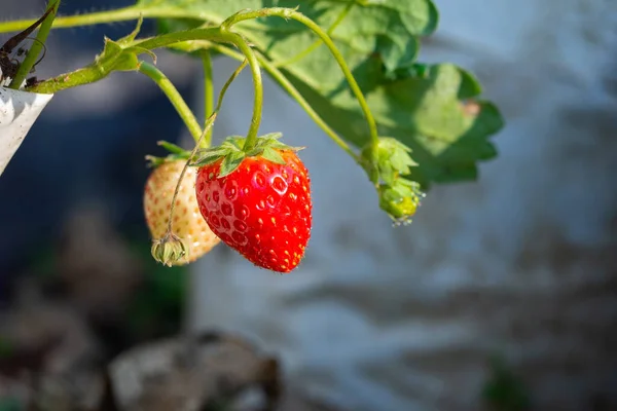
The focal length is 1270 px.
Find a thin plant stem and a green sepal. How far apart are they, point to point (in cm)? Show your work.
Thin plant stem: pixel (200, 140), depth ≈ 31.6 cm
Green sepal: pixel (240, 153), depth ≈ 33.3 cm
Offset in the image plane ≈ 0.9 cm
Depth offset = 33.3 − 31.6 = 1.7 cm
Total distance = √(offset in the image plane² + depth offset²) = √(0.9² + 1.7²) = 1.9 cm
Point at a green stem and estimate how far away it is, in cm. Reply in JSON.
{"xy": [287, 88], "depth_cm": 36.9}
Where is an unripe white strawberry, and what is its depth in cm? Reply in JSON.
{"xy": [182, 212], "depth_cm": 37.1}
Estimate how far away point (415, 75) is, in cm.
43.3
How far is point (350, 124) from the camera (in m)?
0.436
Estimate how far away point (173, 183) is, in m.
0.377
